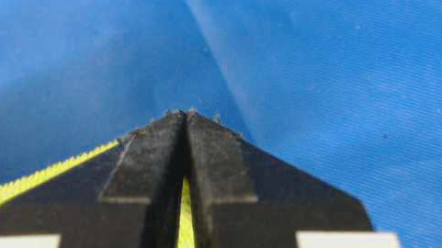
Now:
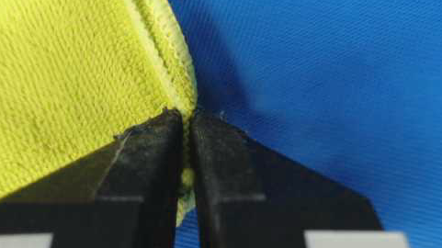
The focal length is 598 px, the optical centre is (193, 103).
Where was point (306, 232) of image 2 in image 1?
on the gripper
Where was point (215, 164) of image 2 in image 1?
on the gripper
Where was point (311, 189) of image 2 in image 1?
on the gripper
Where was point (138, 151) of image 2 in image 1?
on the gripper
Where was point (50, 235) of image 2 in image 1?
on the gripper
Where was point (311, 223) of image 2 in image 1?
on the gripper
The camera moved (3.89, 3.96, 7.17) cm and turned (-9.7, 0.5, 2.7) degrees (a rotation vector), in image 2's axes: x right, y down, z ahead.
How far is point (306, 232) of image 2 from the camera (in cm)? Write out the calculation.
Match in image 1: it moves with the camera, so can't triangulate
Depth by eye: about 7.8 cm
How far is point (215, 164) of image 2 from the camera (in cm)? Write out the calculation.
Match in image 1: it moves with the camera, so can't triangulate
Depth by eye: about 10.6 cm
